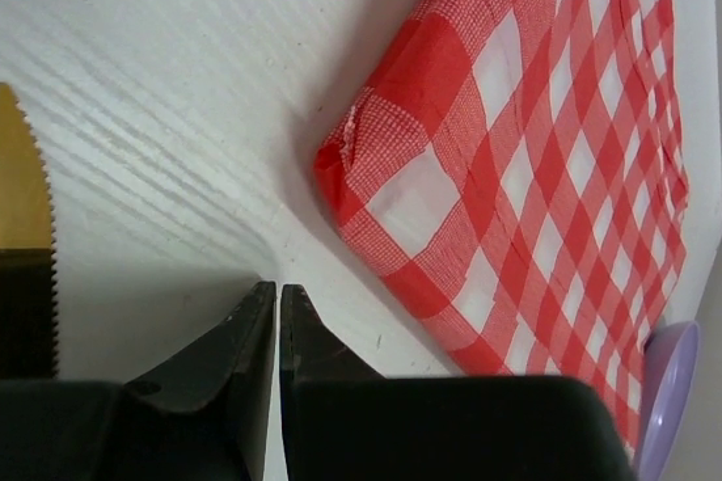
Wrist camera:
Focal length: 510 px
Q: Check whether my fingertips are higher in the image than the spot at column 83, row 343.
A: yes
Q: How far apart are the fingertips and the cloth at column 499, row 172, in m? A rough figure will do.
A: approx. 0.10 metres
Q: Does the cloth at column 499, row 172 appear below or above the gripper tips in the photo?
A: above
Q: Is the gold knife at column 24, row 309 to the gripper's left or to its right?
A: left
